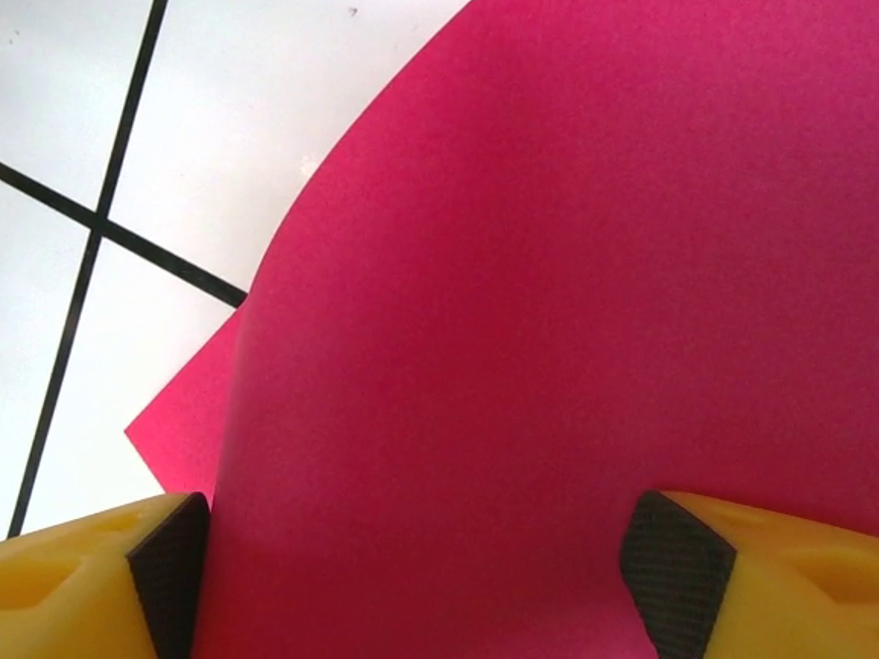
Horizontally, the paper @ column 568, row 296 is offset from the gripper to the right.
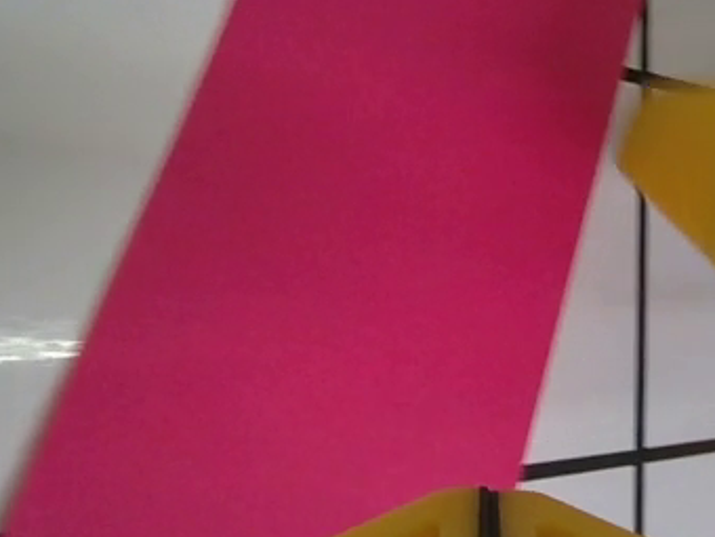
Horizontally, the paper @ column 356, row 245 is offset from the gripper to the left.
